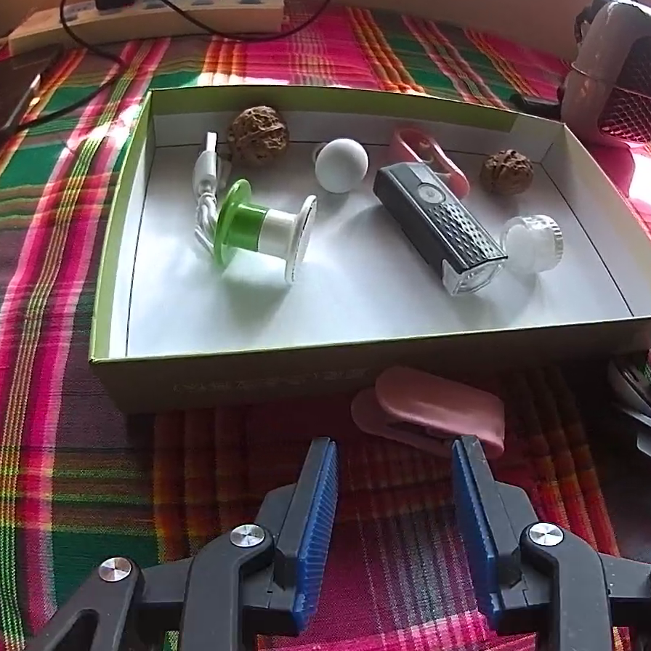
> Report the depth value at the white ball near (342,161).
Close to 7.5 in.
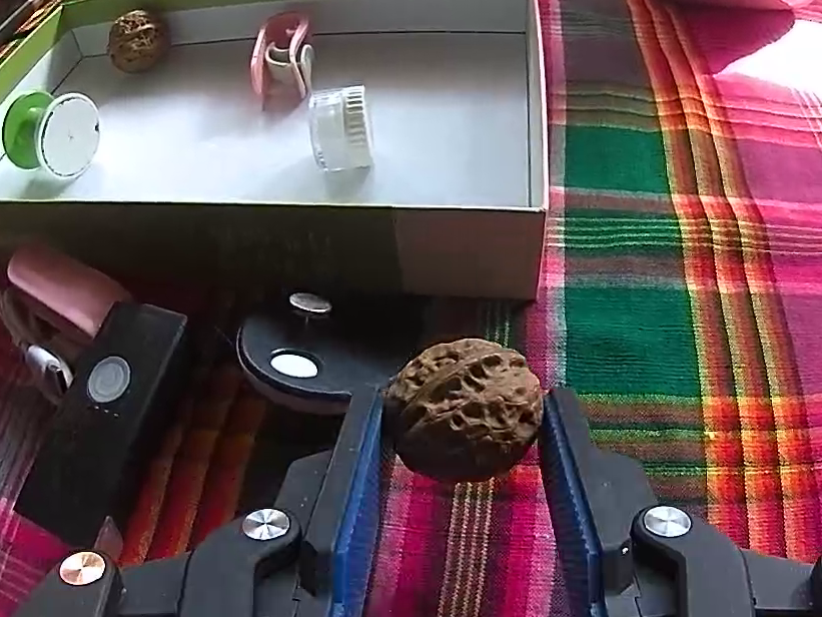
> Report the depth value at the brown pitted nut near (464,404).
Close to 4.2 in.
